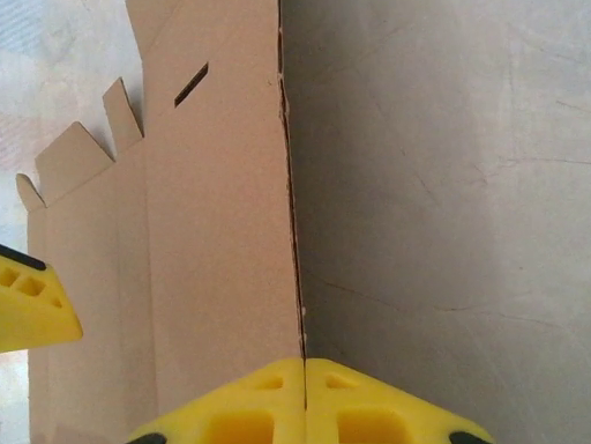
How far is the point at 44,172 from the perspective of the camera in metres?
0.374

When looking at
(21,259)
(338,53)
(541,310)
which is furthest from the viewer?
(21,259)

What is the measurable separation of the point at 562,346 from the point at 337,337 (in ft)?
0.230

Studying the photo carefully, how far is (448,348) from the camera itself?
0.421 ft

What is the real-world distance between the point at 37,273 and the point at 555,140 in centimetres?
22.9

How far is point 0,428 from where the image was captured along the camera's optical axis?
18.42 inches

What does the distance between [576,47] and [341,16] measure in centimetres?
8.0

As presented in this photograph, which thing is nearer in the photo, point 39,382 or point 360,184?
point 360,184

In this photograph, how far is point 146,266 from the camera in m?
0.244

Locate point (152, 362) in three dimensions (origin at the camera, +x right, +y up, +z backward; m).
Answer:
(-0.074, -0.073, -0.237)

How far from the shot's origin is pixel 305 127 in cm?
17.1

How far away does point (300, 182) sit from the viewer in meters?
0.172

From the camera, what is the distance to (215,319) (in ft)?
0.613

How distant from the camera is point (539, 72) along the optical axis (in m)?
0.113

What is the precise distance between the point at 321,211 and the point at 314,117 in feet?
0.115

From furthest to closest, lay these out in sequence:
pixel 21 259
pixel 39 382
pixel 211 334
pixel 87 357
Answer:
pixel 39 382
pixel 87 357
pixel 21 259
pixel 211 334

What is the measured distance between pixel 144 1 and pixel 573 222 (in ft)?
0.764

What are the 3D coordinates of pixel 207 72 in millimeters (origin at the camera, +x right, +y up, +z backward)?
(-39, 65, -197)

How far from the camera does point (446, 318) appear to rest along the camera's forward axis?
0.129m

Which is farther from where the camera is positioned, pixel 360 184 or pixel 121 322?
pixel 121 322

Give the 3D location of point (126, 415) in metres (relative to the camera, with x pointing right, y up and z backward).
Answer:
(-0.097, -0.111, -0.261)

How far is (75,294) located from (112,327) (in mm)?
64

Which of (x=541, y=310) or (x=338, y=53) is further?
(x=338, y=53)
